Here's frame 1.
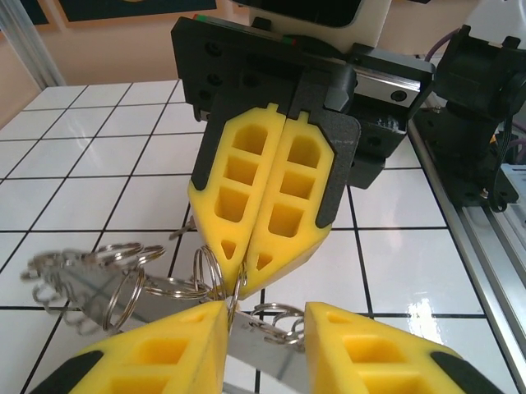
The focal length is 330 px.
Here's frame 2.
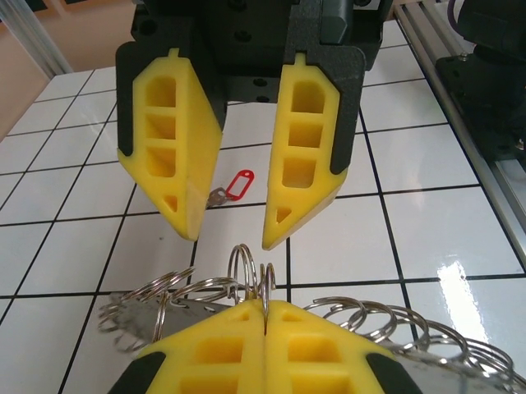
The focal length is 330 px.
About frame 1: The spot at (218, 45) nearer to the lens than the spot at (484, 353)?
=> yes
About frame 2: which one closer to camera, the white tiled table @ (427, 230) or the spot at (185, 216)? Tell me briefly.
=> The spot at (185, 216), by the look of it.
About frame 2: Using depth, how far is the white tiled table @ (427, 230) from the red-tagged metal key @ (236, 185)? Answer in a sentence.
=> I'd say 21.3 centimetres.
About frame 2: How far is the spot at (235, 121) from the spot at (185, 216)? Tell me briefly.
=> About 37.9 centimetres.
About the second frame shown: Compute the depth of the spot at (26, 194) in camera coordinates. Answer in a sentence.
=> I'd estimate 45.8 centimetres.
